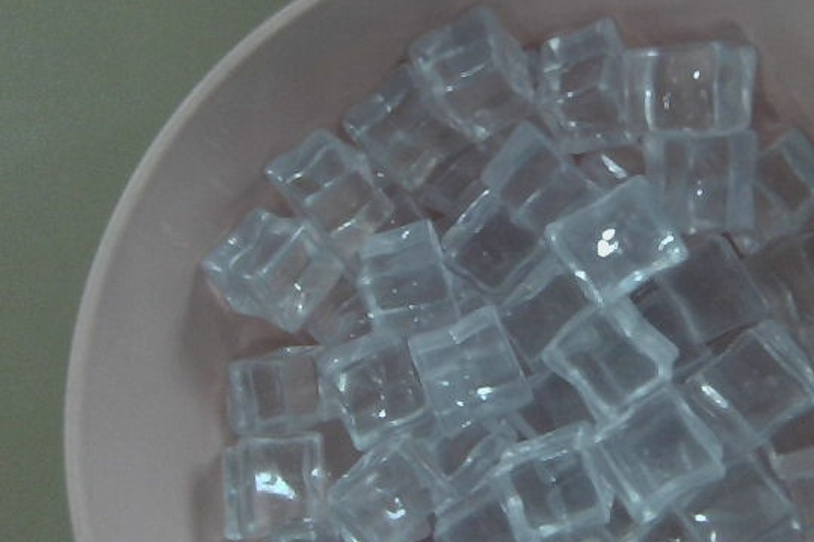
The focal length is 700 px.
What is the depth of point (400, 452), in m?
0.176
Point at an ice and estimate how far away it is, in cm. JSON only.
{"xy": [274, 477], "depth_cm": 17.3}
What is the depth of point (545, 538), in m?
0.172
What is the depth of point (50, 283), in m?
0.243
